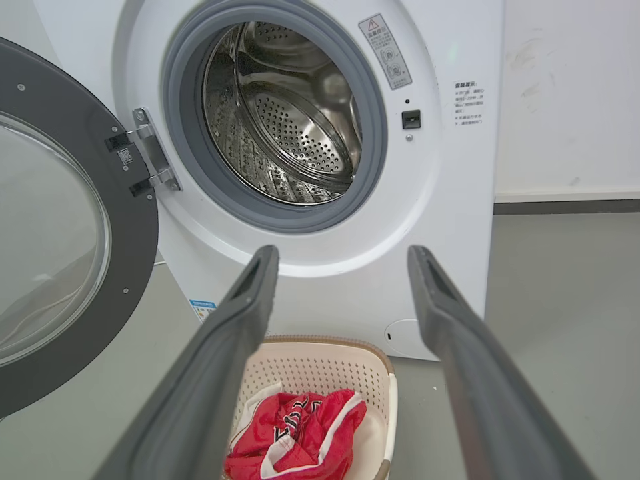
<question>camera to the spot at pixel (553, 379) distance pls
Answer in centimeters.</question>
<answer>57.1</answer>
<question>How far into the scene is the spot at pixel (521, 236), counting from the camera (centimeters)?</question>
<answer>92.3</answer>
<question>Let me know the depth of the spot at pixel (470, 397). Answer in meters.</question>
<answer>0.068</answer>
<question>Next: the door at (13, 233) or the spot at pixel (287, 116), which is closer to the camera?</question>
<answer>door at (13, 233)</answer>
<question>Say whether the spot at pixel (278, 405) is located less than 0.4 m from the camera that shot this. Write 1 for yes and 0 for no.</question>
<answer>0</answer>
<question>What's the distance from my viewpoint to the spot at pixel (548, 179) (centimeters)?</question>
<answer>92.0</answer>
